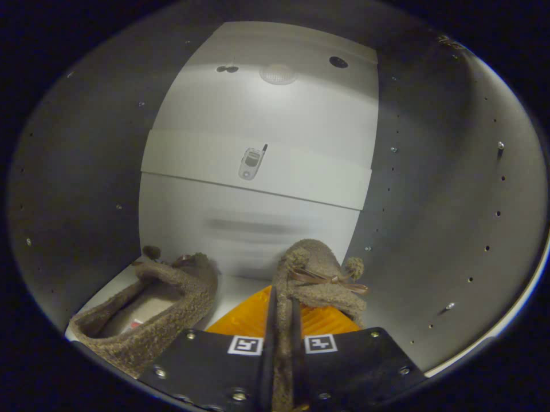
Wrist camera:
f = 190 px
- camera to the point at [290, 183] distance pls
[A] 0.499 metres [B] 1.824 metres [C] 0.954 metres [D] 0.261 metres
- [D] 0.261 metres
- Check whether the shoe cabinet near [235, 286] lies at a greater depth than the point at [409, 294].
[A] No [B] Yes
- [B] Yes
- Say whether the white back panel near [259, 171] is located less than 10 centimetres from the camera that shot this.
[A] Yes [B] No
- [B] No
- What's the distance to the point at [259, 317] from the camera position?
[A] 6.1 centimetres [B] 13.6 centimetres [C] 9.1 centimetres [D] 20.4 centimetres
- [C] 9.1 centimetres
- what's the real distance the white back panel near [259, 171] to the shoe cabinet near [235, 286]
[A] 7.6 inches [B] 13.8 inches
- [A] 7.6 inches
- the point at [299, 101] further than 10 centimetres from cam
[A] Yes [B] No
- [A] Yes
